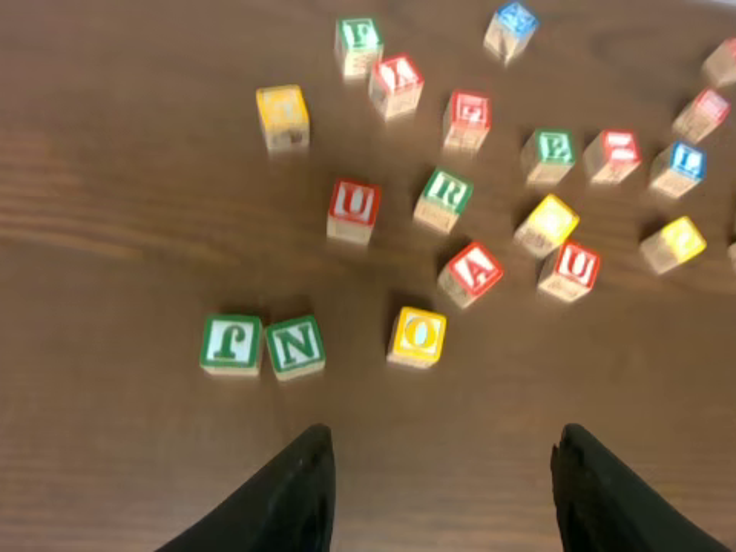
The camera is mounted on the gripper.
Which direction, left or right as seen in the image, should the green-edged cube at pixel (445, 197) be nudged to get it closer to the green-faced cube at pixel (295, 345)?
Left
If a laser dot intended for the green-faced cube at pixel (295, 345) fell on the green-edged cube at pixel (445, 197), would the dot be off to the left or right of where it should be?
Right
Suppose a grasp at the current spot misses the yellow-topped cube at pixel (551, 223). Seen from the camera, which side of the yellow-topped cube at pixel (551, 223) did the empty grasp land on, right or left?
Left
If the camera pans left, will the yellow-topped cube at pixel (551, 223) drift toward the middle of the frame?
No
